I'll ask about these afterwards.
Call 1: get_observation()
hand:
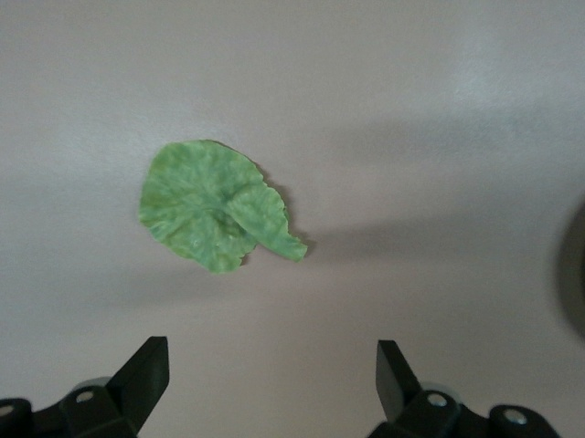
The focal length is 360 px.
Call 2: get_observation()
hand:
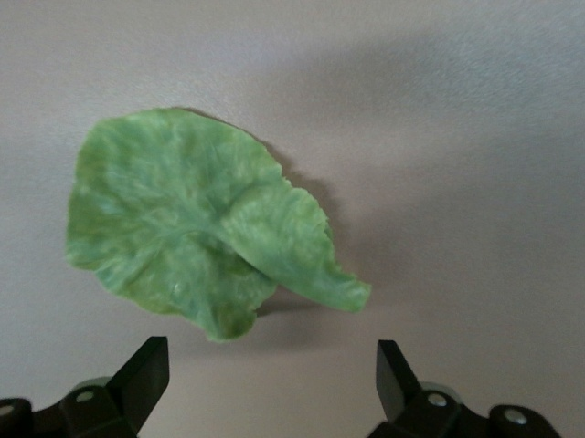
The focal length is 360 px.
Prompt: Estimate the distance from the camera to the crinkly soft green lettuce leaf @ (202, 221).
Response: 16.8 cm

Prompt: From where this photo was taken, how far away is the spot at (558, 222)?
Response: 16.9 cm

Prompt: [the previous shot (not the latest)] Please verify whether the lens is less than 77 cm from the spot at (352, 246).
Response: yes

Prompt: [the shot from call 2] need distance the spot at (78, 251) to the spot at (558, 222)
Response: 22.9 cm

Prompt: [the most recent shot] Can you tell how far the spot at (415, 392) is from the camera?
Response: 11.3 cm

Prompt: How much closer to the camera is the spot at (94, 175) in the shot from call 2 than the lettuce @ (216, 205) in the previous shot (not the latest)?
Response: 13.6 cm

